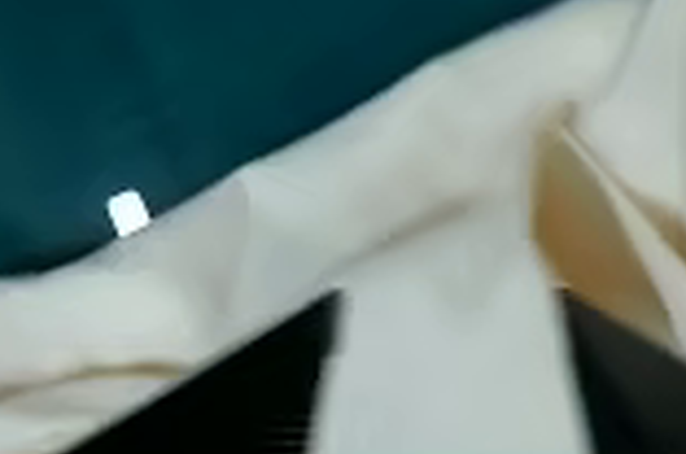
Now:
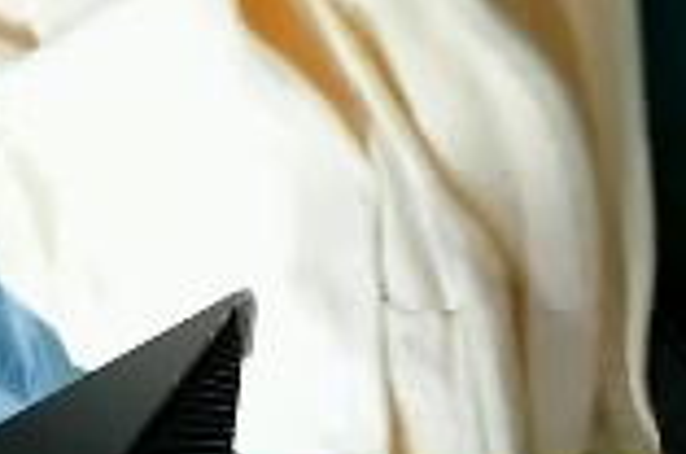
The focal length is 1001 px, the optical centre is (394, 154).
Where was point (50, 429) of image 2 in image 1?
on the gripper
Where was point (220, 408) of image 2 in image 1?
on the gripper
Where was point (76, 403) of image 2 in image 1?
on the gripper
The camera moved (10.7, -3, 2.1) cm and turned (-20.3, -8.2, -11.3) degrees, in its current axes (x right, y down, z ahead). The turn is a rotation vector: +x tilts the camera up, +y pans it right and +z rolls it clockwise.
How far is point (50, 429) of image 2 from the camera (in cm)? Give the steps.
Same point in image 1: it moves with the camera, so can't triangulate
Depth by eye ≈ 11.6 cm
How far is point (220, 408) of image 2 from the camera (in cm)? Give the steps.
Same point in image 1: it moves with the camera, so can't triangulate
Depth by eye ≈ 15.1 cm
